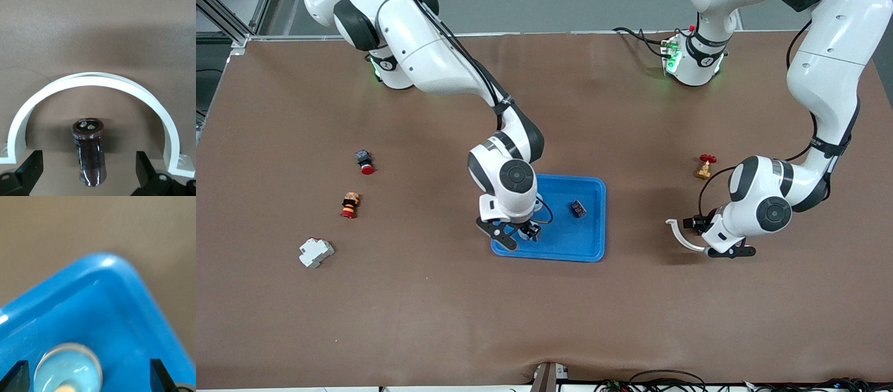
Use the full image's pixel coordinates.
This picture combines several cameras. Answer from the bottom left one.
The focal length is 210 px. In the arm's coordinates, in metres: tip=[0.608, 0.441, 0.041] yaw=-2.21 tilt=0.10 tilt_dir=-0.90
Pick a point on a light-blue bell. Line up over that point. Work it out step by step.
Light-blue bell: pixel (67, 375)
Going straight down, the gripper lands at: (90, 357)
Error right in the picture: about -0.018 m
Error up in the picture: about -0.010 m
Picture right, in the arm's axes = (cos(yaw), sin(yaw)) = (cos(-2.21), sin(-2.21)) = (-0.597, -0.803)
Picture up, in the arm's axes = (-sin(yaw), cos(yaw)) = (0.803, -0.597)
Move = error right * picture right + error up * picture up = -0.018 * (-0.597, -0.803) + (-0.010) * (0.803, -0.597) = (0.003, 0.020) m
New position = tip + move = (0.608, 0.441) + (0.003, 0.020) = (0.611, 0.461) m
Length of the move = sqrt(0.003^2 + 0.020^2) = 0.02022 m
Lined up before moving (within 0.02 m)? 0.02022 >= 0.02, so no
